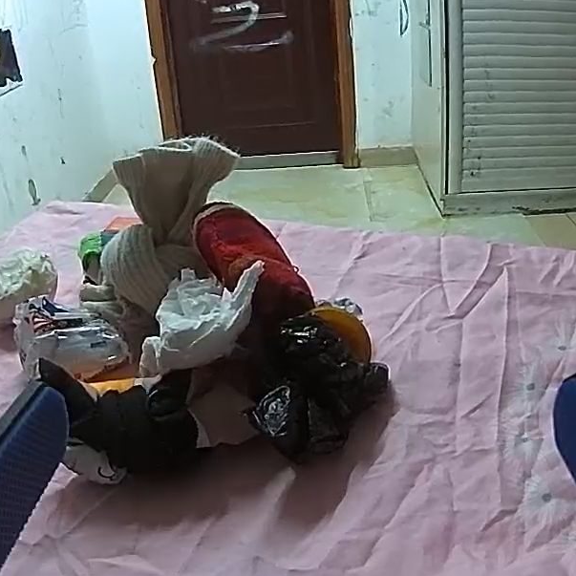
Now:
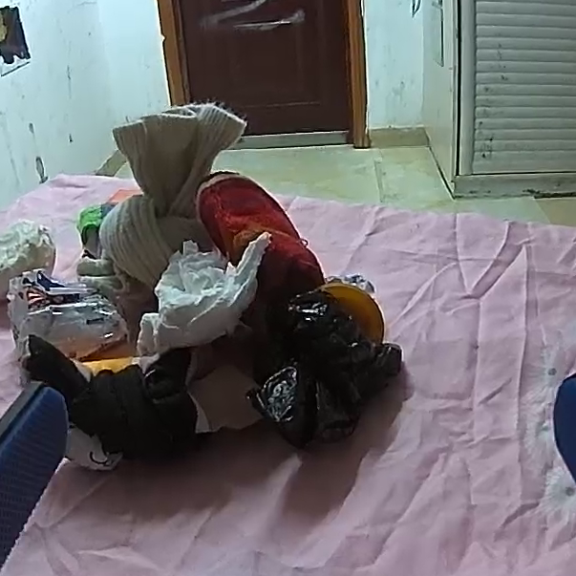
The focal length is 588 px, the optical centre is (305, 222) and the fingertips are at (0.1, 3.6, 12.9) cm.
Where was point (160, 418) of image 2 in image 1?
[161, 433]
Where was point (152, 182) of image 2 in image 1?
[150, 213]
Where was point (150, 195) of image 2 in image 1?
[149, 224]
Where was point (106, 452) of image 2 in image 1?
[113, 466]
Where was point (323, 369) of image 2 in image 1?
[314, 387]
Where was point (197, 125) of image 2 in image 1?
[192, 158]
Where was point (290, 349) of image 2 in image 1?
[283, 369]
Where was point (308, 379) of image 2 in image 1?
[300, 397]
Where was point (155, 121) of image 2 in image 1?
[152, 155]
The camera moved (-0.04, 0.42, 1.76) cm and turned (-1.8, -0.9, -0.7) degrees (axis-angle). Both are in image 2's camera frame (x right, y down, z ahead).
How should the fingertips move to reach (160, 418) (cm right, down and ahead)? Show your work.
In image 1: (161, 433)
Lens distortion: too large to triangulate
Estimated depth ≈ 20.6 cm
Right of the camera ≈ -5.4 cm
Down from the camera ≈ 7.3 cm
From the fingertips = (right, down, depth) - fingertips = (-5.4, 7.3, 20.6) - (0.1, 3.6, 12.9) = (-5.5, 3.7, 7.7) cm
Between the fingers? no
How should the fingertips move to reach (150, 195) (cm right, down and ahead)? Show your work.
In image 1: (149, 224)
Lens distortion: small
Without the rotation = (149, 224) rotated by (1.8, 0.9, 0.7) degrees = (159, 204)
Parallax in x = 159 - 150 = 9 px, too small to triangulate
Estimated depth ≈ 30.3 cm
Right of the camera ≈ -8.2 cm
Down from the camera ≈ -1.5 cm
From the fingertips = (right, down, depth) - fingertips = (-8.2, -1.5, 30.3) - (0.1, 3.6, 12.9) = (-8.3, -5.1, 17.4) cm
Between the fingers? no
